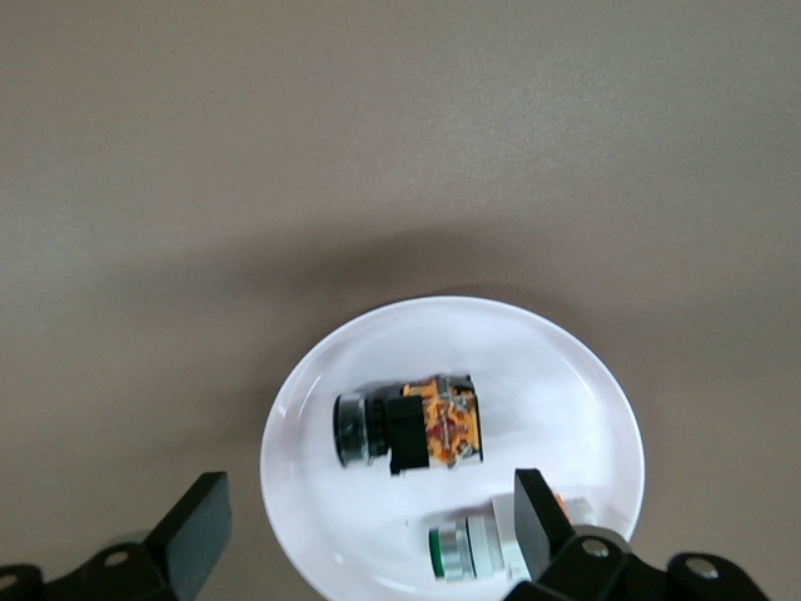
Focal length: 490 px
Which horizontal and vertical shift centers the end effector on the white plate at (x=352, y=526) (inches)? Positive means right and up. [-0.6, -2.8]
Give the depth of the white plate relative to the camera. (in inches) 10.2
